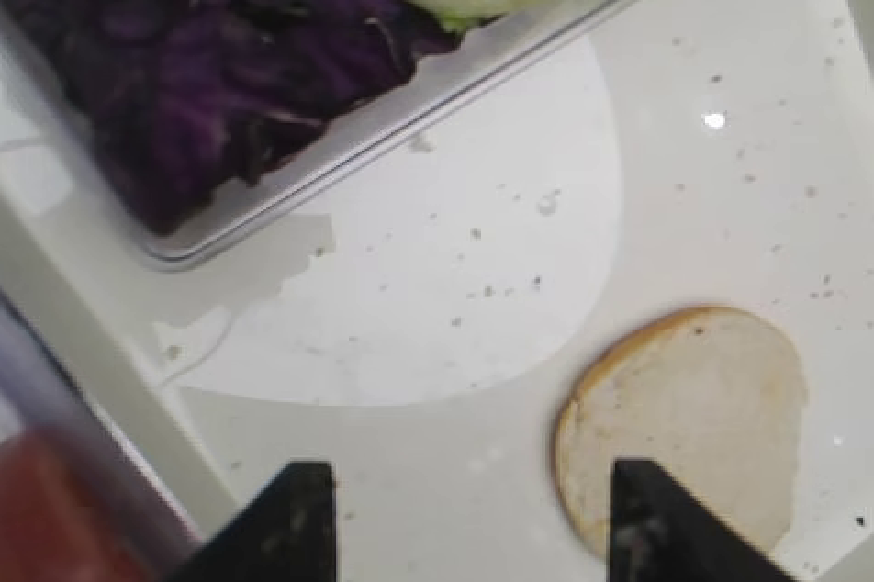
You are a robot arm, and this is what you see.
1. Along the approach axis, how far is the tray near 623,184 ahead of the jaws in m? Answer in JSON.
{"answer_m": 0.152}
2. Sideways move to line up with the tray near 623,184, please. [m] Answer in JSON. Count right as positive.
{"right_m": 0.045}
